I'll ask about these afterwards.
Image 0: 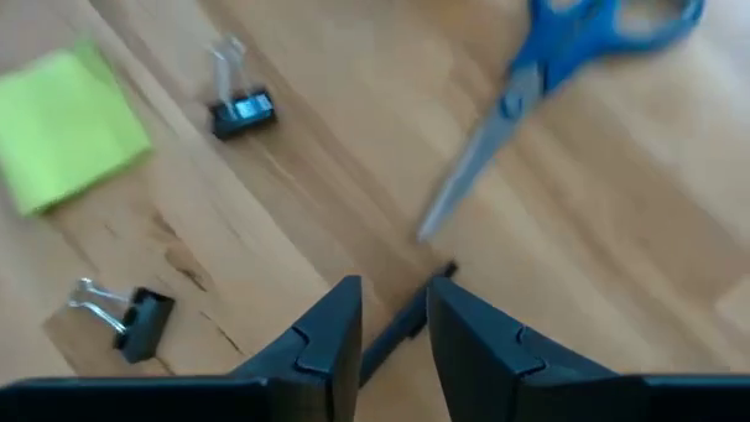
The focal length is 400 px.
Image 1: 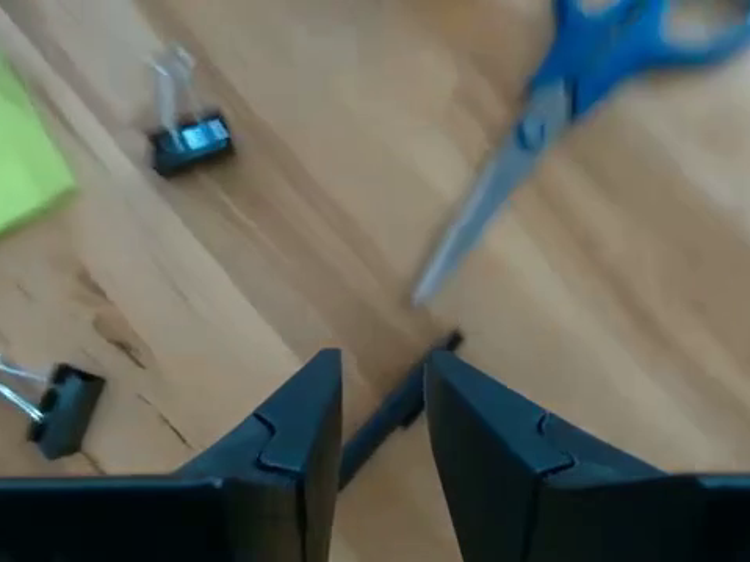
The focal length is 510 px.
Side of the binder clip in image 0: left.
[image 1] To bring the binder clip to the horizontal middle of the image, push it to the right.
